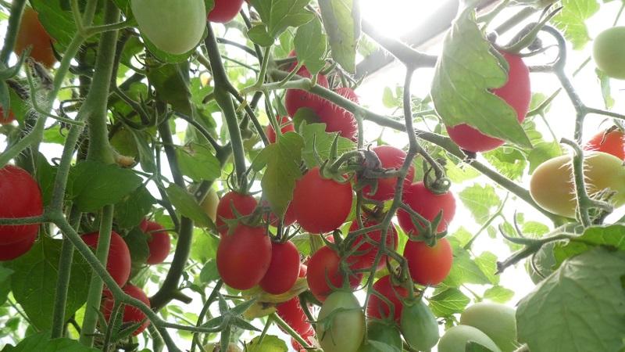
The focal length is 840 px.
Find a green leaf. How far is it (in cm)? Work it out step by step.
Pixel: (473, 84)
Endpoints: (451, 26), (497, 137)
Apparent size = sqrt((497 - 451)**2 + (137 - 26)**2) = 120 px
Actual size ~ 4.3 cm
Distance = focal length * actual size / apparent size = 840 * 4.3 / 120 = 30.1 cm
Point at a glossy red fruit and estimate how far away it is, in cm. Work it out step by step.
Pixel: (508, 95)
Endpoints: (466, 149), (528, 69)
Apparent size = sqrt((528 - 466)**2 + (149 - 69)**2) = 101 px
Actual size ~ 4.1 cm
Distance = focal length * actual size / apparent size = 840 * 4.1 / 101 = 34.1 cm
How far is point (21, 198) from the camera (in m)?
0.36
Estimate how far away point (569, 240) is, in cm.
31.9
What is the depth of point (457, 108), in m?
0.31
